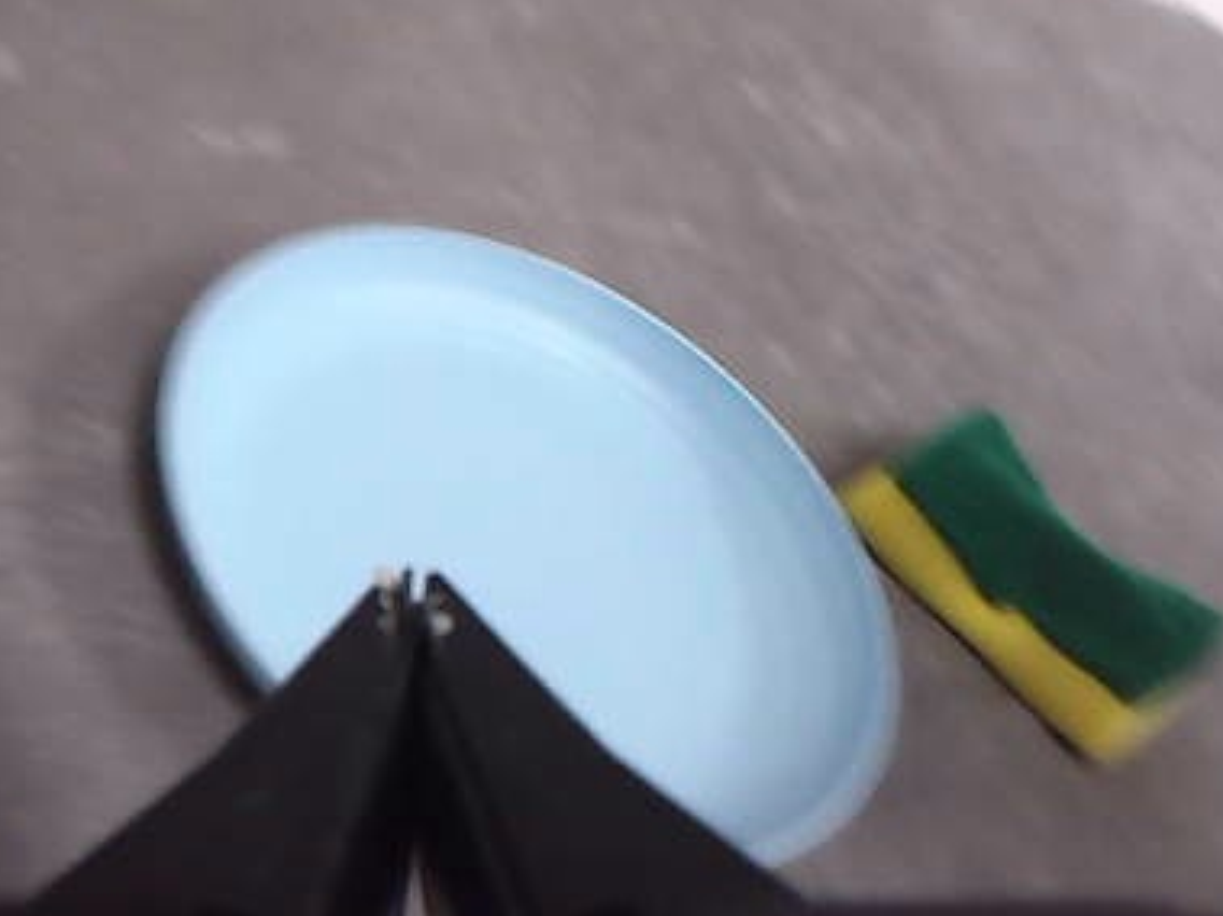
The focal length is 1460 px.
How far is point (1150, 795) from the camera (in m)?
0.431
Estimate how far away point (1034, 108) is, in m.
0.813
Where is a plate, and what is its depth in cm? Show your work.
Pixel: (382, 398)
Endpoints: (163, 386), (890, 642)
Size in the image = √((890 - 163)² + (642 - 386)²) = 771 px
Physical size ≈ 21.0 cm
Distance from the camera = focal length · physical size / size in the image = 1460 · 21.0 / 771 = 39.8 cm
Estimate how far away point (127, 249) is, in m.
0.414
